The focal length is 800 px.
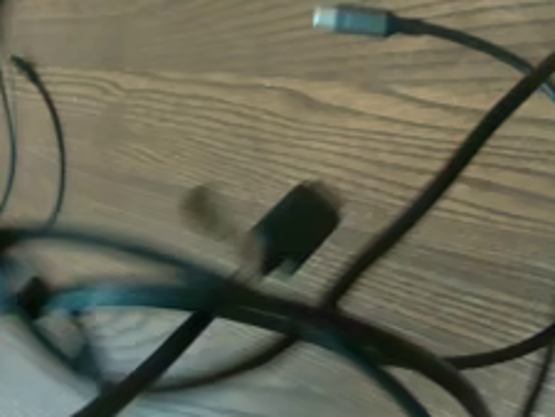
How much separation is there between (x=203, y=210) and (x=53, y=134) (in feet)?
0.712

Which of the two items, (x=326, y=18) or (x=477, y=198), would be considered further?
(x=326, y=18)

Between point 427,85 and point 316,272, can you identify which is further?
point 316,272

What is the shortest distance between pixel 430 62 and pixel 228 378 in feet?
0.761

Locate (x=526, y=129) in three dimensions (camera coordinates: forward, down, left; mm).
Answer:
(330, -33, -105)

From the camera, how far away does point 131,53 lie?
566 mm

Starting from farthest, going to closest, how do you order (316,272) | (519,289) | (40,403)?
(40,403) > (316,272) > (519,289)

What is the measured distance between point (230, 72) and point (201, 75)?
1.18 inches

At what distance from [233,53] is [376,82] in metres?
0.119

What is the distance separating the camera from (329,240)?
0.423 meters

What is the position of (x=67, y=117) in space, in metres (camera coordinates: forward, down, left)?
(0.642, -0.073, 0.165)

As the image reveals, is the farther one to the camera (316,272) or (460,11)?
(316,272)

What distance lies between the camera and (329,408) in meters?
0.426

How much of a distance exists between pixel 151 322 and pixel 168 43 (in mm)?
188

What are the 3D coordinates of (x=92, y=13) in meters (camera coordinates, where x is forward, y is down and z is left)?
(0.610, -0.149, 0.140)

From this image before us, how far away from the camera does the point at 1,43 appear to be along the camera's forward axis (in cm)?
74.0

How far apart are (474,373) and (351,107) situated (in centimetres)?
14.3

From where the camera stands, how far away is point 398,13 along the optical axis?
14.96 inches

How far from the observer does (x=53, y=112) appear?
0.661 metres

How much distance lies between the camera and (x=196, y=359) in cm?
51.5

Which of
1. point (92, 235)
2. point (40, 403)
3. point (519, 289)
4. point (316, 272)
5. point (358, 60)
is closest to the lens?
point (519, 289)

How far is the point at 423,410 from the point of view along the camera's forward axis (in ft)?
1.240

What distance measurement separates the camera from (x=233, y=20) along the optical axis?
0.479 metres
